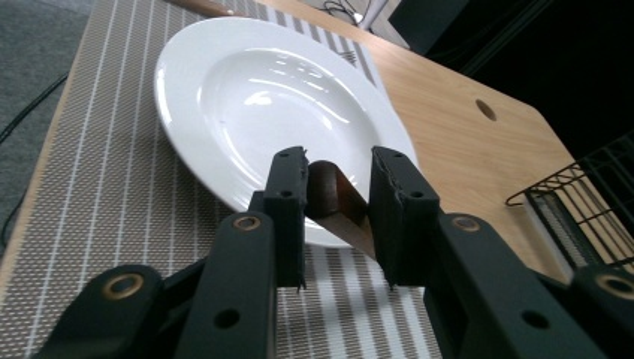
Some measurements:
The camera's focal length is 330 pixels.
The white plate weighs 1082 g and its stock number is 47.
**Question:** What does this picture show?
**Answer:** A dark gripper holds a brown wooden object in front of a white plate on a striped woven mat, which lies on a wooden table.

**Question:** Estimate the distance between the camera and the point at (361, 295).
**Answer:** 21.9 centimetres, roughly.

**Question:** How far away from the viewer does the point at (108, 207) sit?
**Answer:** It's roughly 17.2 centimetres from the lens.

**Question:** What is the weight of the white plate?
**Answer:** The white plate weighs 1082 g.

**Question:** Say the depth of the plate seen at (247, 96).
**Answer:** The plate seen at (247, 96) sits about 26.0 centimetres away.

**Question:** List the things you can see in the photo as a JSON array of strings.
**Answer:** ["white plate", "dark gripper", "brown wooden object", "striped woven mat", "wooden table", "black wire rack", "black cable", "grey floor"]

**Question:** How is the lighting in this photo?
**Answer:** Fairly even, with glare and darker areas

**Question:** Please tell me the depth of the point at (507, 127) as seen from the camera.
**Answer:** Somewhere near 54.6 centimetres.

